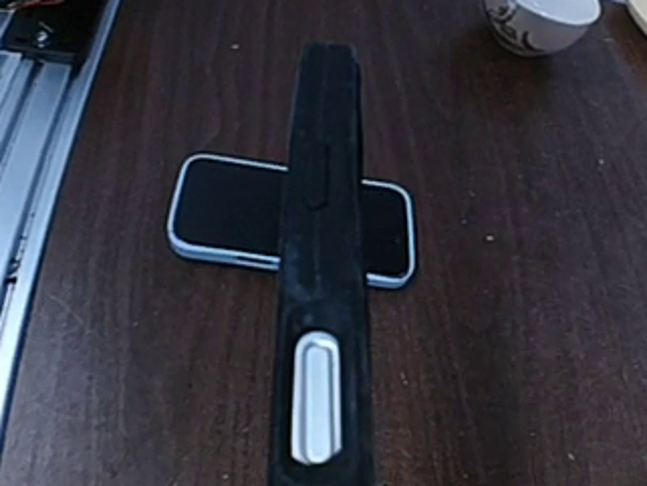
Under 100 centimetres from the camera, the point at (406, 232)?
1. Yes 2. No
1

Under 29 centimetres from the camera, the point at (142, 115)?
1. No 2. Yes
1

Under 20 centimetres from the camera, the point at (172, 337)?
1. Yes 2. No
2

Under 90 centimetres from the camera, the point at (537, 347)?
1. No 2. Yes
2

Under 27 centimetres from the camera, the point at (281, 162)?
1. No 2. Yes
1

Under 30 centimetres from the camera, the point at (400, 224)?
1. No 2. Yes
1

From the camera, how far is the point at (625, 5)?
1. 38.7 centimetres 2. 20.7 centimetres 3. 72.4 centimetres
3

